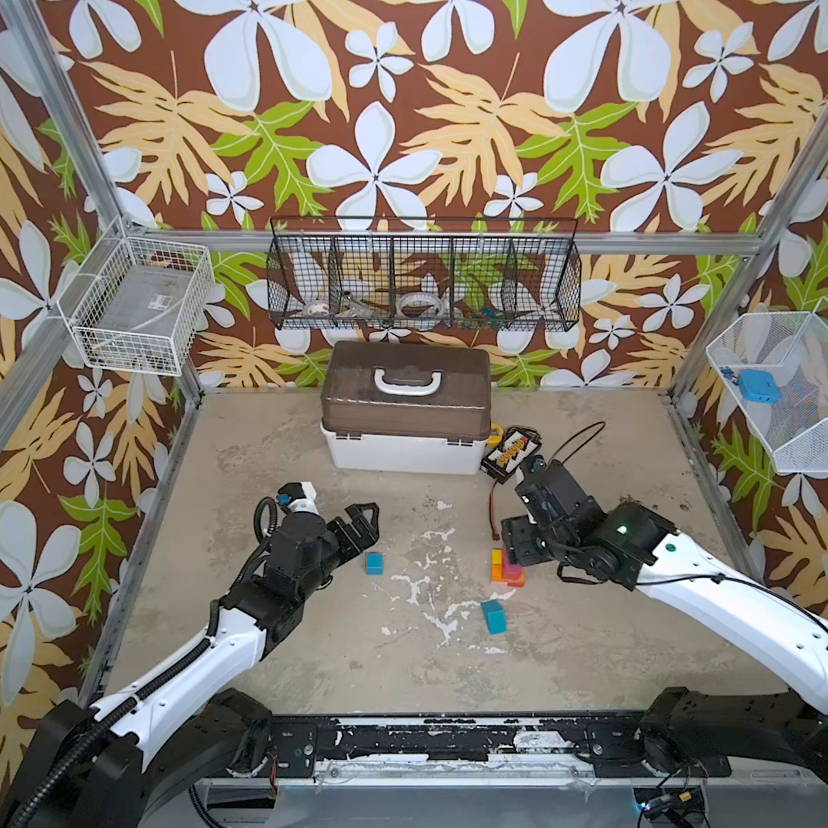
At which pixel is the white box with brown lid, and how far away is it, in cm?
(385, 406), 90.8 cm
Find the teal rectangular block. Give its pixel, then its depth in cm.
(495, 615), 87.7 cm
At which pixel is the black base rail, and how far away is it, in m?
(555, 746), 0.765 m
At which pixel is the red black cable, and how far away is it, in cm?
(494, 484), 105.0 cm
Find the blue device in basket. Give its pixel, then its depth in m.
(757, 386), 0.874 m
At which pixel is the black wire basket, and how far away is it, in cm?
(334, 272), 98.0 cm
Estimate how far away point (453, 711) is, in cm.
80.7
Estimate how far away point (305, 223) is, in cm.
93.5
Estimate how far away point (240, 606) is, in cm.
60.0
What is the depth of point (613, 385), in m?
1.261
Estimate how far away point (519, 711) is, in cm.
80.9
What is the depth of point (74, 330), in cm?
75.3
